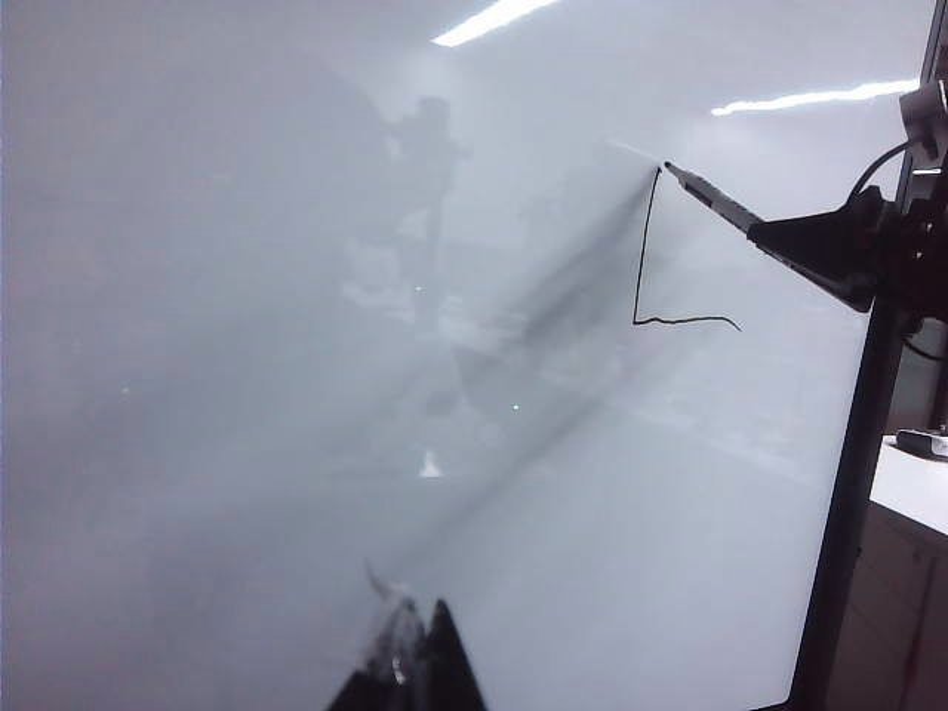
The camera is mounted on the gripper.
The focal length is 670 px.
Q1. from the fingertips, is the whiteboard near (320, 248) under 200 mm away
Reply YES or NO.
A1. NO

